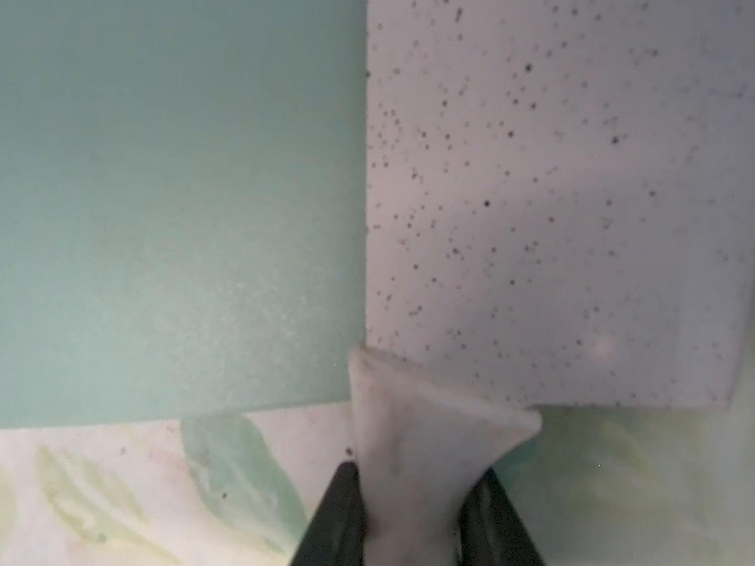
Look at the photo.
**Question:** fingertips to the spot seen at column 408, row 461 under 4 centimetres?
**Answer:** yes

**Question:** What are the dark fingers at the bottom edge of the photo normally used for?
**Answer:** They are used for gripping and holding objects.

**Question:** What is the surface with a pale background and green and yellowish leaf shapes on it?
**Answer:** It looks like a cloth or table covering with a leaf print.

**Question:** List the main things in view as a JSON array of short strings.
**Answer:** ["plain pale green flat panel", "pale panel with dark speckles", "leaf-patterned surface", "whitish flared object", "dark gripper fingers"]

